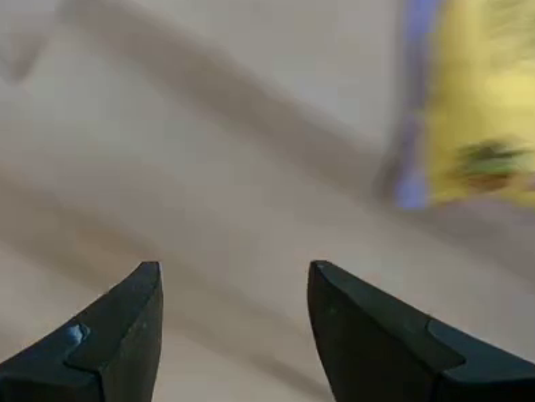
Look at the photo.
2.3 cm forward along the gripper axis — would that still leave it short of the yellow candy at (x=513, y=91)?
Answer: Yes.
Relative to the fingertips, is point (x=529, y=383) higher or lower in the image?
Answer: Point (x=529, y=383) is lower in the image.
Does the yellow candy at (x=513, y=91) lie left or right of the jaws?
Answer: It's right for the yellow candy at (x=513, y=91).
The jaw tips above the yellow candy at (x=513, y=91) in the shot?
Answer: No.
